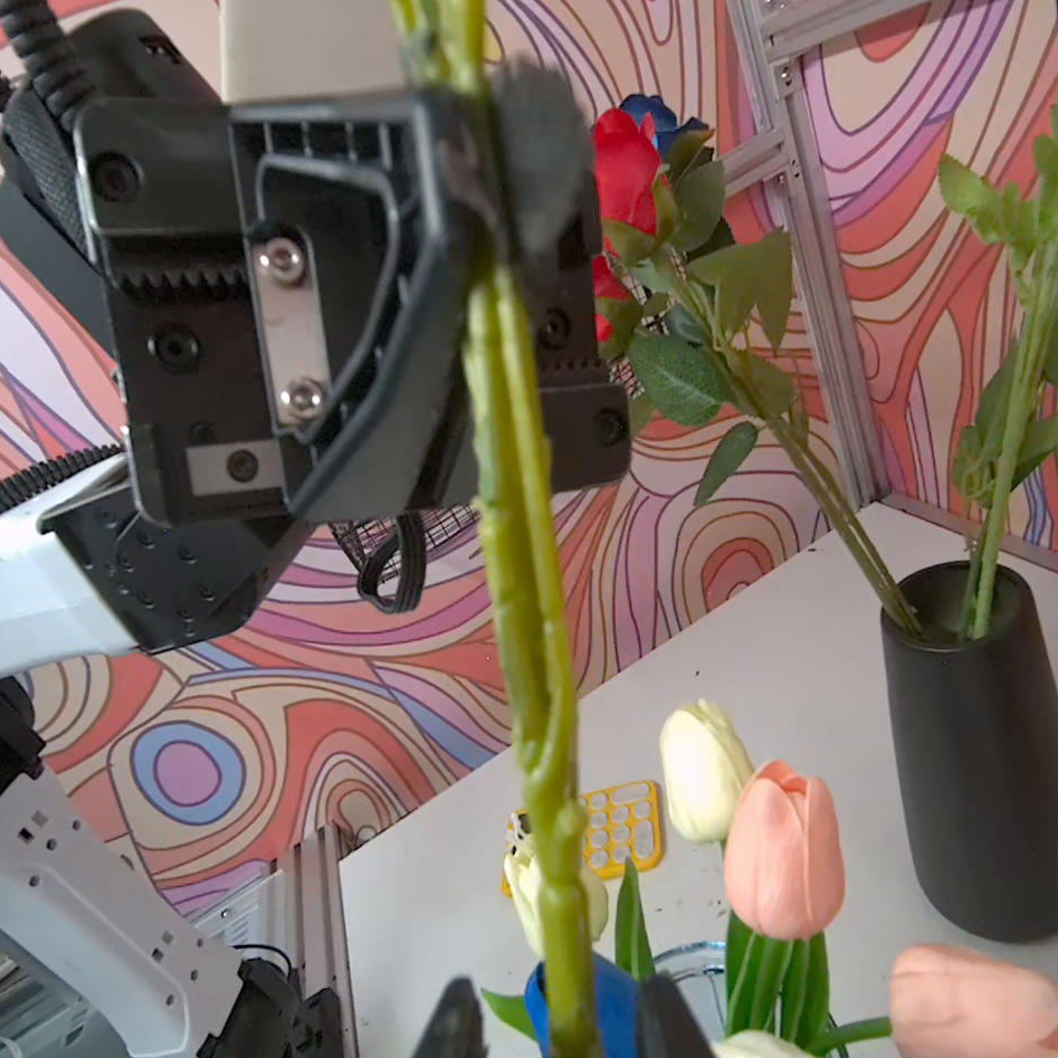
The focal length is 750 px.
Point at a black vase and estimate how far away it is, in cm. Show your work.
Location: (988, 754)
Edge pixels: (943, 562), (1019, 943)
Size in pixels = √((1019 − 943)² + (943 − 562)²) = 389 px
True size ≈ 22.7 cm
Depth = focal length × true size / size in pixels = 750 × 22.7 / 389 = 43.8 cm
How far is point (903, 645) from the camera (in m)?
0.399
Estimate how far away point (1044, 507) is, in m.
0.707
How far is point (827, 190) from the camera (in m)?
0.756
